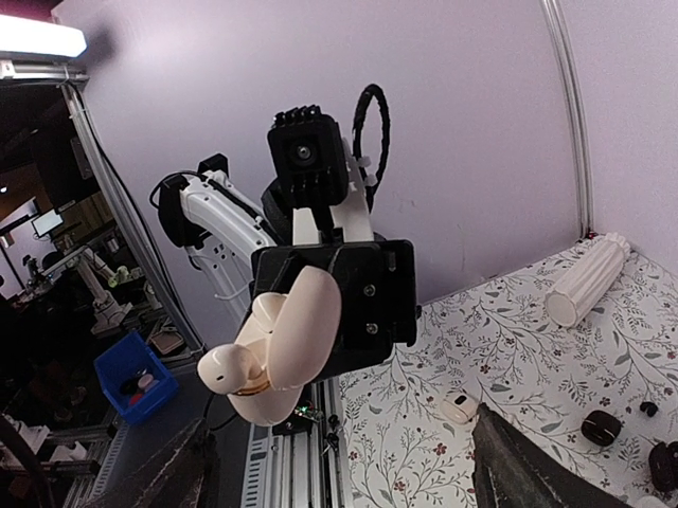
### Could you estimate how far the spot at pixel <550, 472> is from the camera?
57 mm.

### depth from camera for the spot at pixel <466, 449>
424 mm.

### Please tell me whether the spot at pixel <384, 467> or the spot at pixel <27, 296> is farther from the camera.
The spot at pixel <27, 296>.

